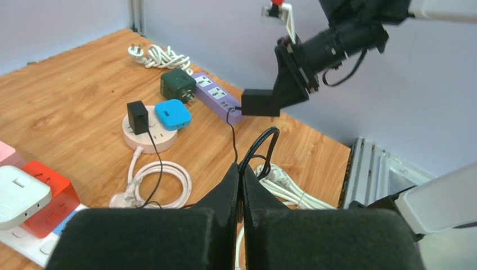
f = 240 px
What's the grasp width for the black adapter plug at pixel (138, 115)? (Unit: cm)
About 3.4 cm across.
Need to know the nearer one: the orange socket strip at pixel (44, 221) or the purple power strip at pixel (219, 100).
Pretty sure it's the orange socket strip.
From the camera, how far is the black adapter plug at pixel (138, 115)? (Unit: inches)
Its depth is about 15.9 in.
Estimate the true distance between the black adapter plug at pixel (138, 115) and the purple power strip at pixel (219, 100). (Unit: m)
0.196 m
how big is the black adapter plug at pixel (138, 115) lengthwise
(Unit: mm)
Around 58 mm long.
